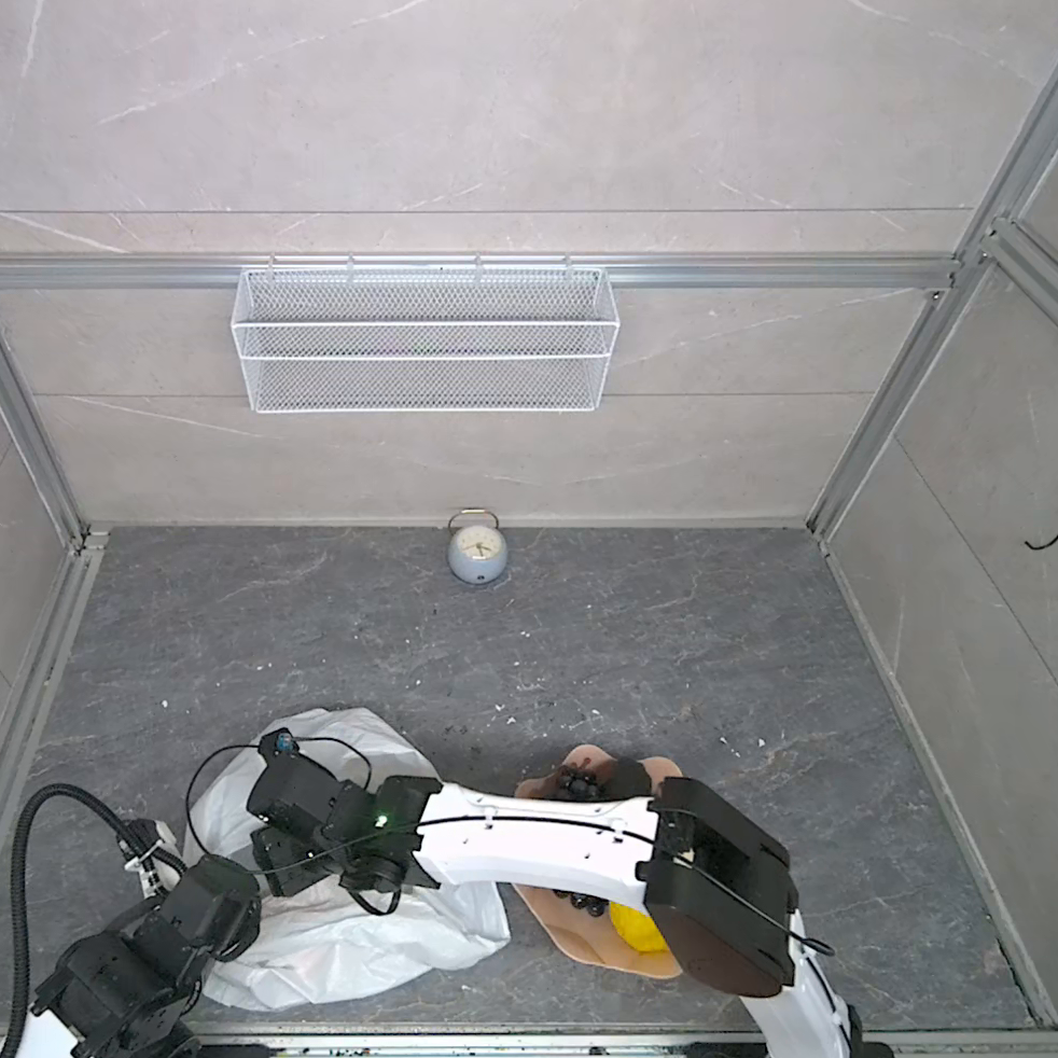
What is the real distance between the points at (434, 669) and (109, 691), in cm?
43.3
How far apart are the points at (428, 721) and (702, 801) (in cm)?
53.0
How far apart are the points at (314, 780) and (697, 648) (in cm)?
65.0
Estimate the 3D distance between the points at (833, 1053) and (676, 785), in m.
0.290
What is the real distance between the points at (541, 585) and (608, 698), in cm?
20.8
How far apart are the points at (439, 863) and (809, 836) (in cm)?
56.2
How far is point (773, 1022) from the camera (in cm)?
59.3
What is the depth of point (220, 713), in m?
1.021
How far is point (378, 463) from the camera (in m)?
1.168
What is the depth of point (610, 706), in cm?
102.4
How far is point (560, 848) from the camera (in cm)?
52.8
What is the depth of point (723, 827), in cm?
51.1
